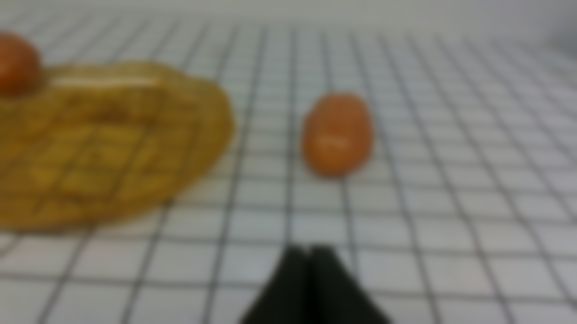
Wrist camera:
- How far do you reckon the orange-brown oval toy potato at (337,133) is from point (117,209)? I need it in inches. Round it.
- 7 inches.
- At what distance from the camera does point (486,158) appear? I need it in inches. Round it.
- 17 inches.
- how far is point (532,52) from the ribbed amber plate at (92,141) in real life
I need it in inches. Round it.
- 27 inches.
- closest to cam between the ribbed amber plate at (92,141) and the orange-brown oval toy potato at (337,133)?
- The orange-brown oval toy potato.
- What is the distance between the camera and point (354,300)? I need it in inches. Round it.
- 3 inches.
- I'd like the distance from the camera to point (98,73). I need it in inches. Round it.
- 18 inches.
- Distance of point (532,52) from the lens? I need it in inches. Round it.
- 28 inches.
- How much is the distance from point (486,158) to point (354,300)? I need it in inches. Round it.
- 15 inches.
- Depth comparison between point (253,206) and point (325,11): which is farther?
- Point (325,11).
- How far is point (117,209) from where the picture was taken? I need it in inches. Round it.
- 12 inches.
